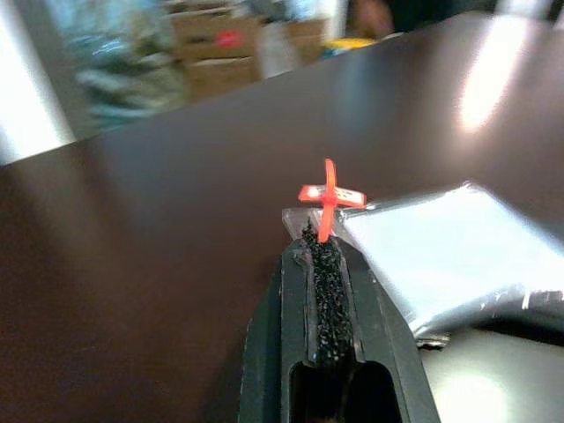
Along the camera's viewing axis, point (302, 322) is 71 mm out.
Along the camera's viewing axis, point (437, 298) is 113 mm out.
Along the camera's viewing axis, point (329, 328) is 70 mm out.
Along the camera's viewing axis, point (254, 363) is 65 mm out.
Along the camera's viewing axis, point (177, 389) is 109 mm out.
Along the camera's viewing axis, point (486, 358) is 111 mm out.
